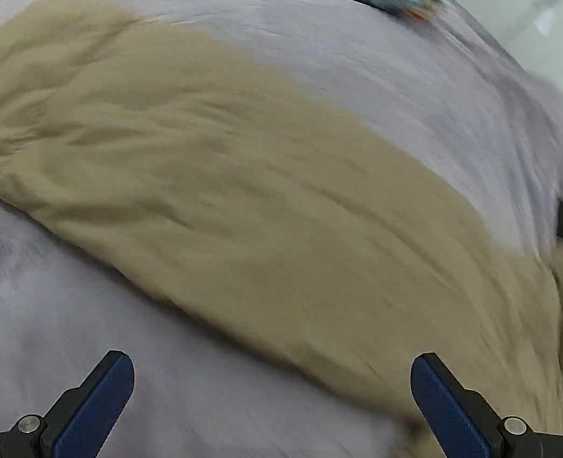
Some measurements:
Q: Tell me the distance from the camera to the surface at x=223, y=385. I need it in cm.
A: 11.8
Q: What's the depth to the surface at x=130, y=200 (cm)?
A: 11.6
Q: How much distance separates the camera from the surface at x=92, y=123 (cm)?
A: 11.8
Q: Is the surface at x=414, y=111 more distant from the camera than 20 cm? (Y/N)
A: Y.
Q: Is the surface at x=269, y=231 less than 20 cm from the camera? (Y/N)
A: Y.
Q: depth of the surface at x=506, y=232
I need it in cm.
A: 29.7
